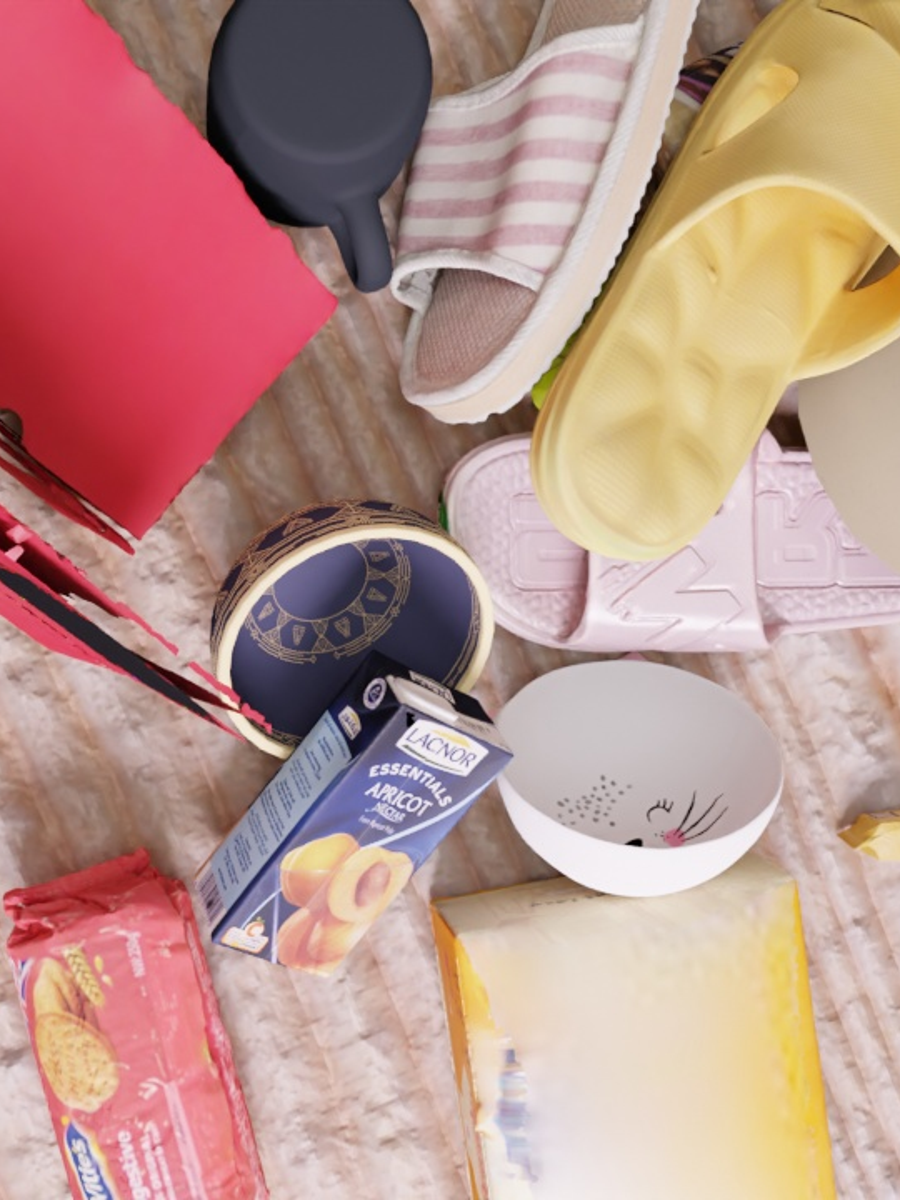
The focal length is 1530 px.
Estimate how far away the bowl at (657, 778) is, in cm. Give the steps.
Endpoints: (497, 780), (782, 778)
Real span ≈ 11.6 cm
Span in the image = sqrt((782 - 497)^2 + (780 - 778)^2) = 285 px
Distance = focal length * real span / span in the image = 1530 * 11.6 / 285 = 62.3 cm
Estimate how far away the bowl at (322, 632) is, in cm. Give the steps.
Endpoints: (211, 668), (480, 571)
Real span ≈ 11.5 cm
Span in the image = sqrt((480 - 211)^2 + (668 - 571)^2) = 286 px
Distance = focal length * real span / span in the image = 1530 * 11.5 / 286 = 61.5 cm
